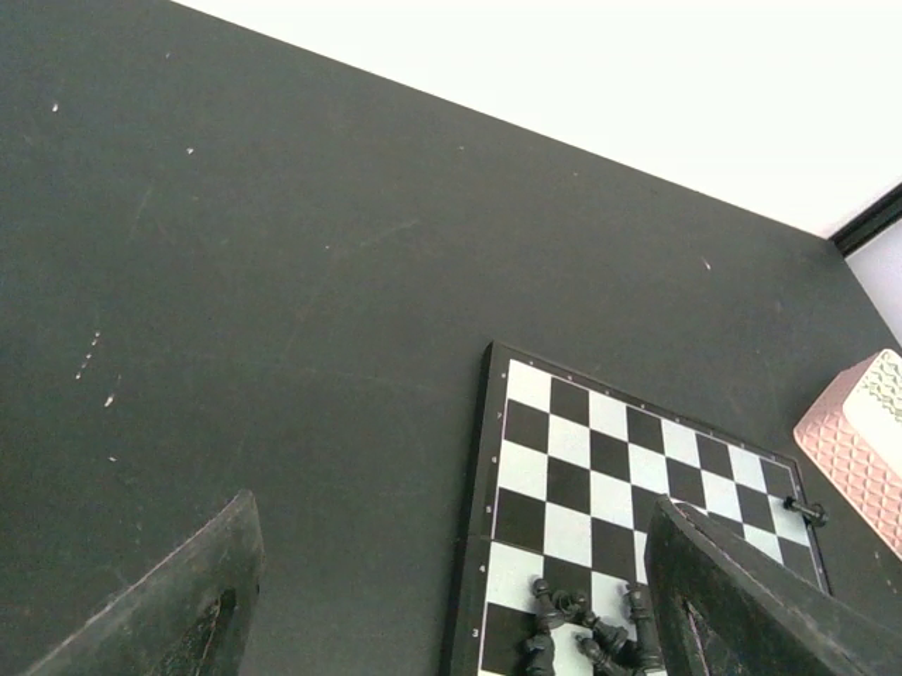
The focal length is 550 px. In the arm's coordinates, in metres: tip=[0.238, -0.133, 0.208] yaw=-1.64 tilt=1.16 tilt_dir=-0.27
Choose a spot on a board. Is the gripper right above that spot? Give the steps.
Board: at (574, 461)
Going straight down, the gripper lands at: (265, 674)
Offset right in the picture ~ 0.165 m
Offset up in the picture ~ 0.128 m
Picture right, in the arm's axes = (cos(yaw), sin(yaw)) = (cos(-1.64), sin(-1.64)) = (-0.069, -0.998)
Picture up, in the arm's axes = (-sin(yaw), cos(yaw)) = (0.998, -0.069)
Move = offset right * picture right + offset up * picture up = 0.165 * (-0.069, -0.998) + 0.128 * (0.998, -0.069) = (0.116, -0.174) m
Target = tip + move = (0.238, -0.133) + (0.116, -0.174) = (0.354, -0.307) m
Distance to move = sqrt(0.116**2 + (-0.174)**2) = 0.209 m
Lined up (within 0.02 m)? 0.209 >= 0.02, so no
